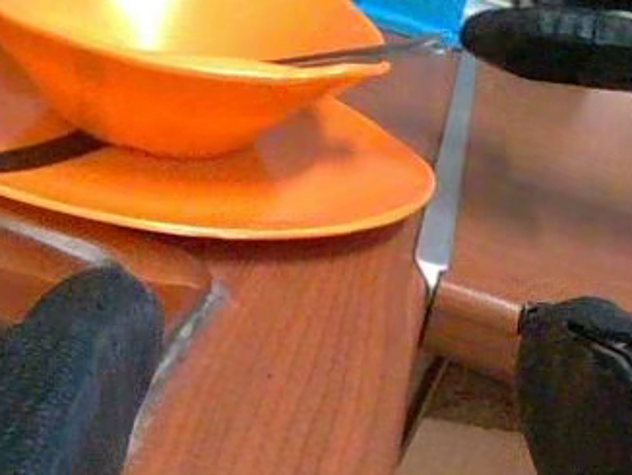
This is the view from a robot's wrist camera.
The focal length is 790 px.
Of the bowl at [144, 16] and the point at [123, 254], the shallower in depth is the point at [123, 254].
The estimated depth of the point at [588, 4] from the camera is 369 millimeters.
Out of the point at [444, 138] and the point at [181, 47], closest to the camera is the point at [181, 47].
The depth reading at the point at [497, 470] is 376 millimeters.
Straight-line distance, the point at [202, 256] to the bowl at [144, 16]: 170 millimeters.
